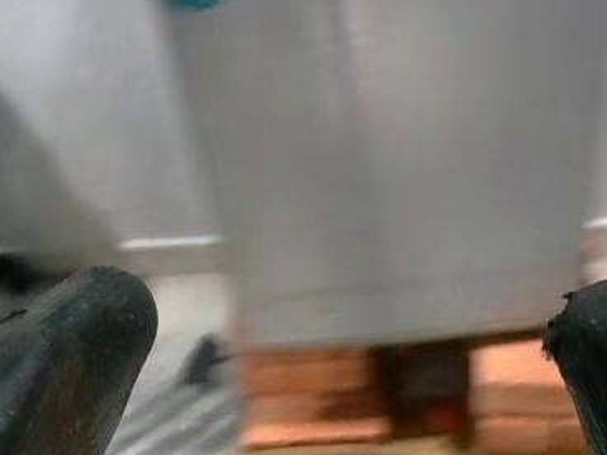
<question>The spot at (294, 343) is how far from the camera?
A. 0.837 m B. 0.288 m C. 0.491 m D. 0.169 m</question>
<answer>A</answer>
<question>Given the spot at (268, 360) and the spot at (574, 251), return the one closer to the camera.
A. the spot at (268, 360) B. the spot at (574, 251)</question>
<answer>B</answer>
<question>Is the spot at (574, 234) more remote from the camera than the spot at (116, 378)?
A. No B. Yes</question>
<answer>B</answer>
<question>Between the spot at (574, 251) and the spot at (220, 243), how far is it?
A. 0.410 m B. 0.585 m</question>
<answer>A</answer>
<question>I want to know how far the spot at (220, 243) is from the camera.
A. 0.785 m B. 0.494 m</question>
<answer>A</answer>
<question>Tell me the distance from the viewpoint to the spot at (371, 289).
A. 0.227 m B. 0.345 m C. 0.797 m D. 0.525 m</question>
<answer>C</answer>
